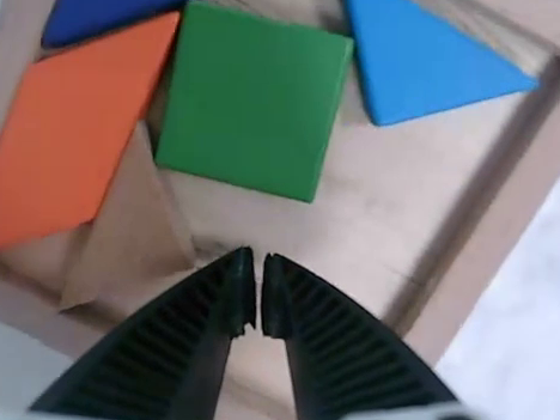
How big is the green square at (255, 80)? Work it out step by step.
Real size ≈ 3.5 cm
Edges: (232, 183), (270, 21)
Apparent size = √((270 − 232)² + (183 − 21)²) = 166 px
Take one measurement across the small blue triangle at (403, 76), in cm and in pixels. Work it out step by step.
Real size ≈ 2.5 cm
Edges: (374, 123), (440, 19)
Apparent size = √((440 − 374)² + (123 − 19)²) = 123 px
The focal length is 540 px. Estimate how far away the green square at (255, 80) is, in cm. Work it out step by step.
Distance = focal length × real size / apparent size = 540 × 3.5 / 166 = 11.4 cm
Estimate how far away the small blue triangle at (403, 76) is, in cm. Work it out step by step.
Distance = focal length × real size / apparent size = 540 × 2.5 / 123 = 11.0 cm
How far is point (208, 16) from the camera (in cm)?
11.0
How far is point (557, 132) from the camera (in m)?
0.115
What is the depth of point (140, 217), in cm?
12.5
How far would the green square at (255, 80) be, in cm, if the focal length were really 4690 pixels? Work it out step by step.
Distance = focal length × real size / apparent size = 4690 × 3.5 / 166 = 98.9 cm
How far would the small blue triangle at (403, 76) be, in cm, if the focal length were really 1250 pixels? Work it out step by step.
Distance = focal length × real size / apparent size = 1250 × 2.5 / 123 = 25.4 cm
